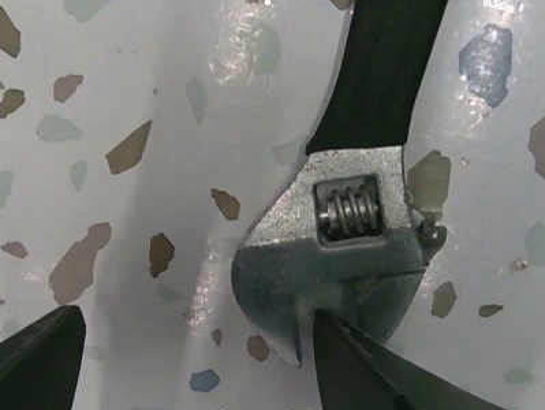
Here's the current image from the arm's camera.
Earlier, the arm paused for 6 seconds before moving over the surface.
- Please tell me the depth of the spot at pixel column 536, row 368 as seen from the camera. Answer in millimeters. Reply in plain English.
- Estimated at 149 millimetres.
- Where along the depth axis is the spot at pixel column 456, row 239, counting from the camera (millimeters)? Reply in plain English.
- Looks like 144 millimetres.
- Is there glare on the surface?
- Yes
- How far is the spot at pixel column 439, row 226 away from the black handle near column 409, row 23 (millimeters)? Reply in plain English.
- ~51 millimetres
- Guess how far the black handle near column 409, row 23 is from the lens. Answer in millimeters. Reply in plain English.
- 130 millimetres, roughly.
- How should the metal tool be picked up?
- Grip it firmly by its handle, since the metal head is heavy and may make it tip.
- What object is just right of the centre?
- It is an adjustable wrench with a black grip.
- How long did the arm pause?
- 6 seconds
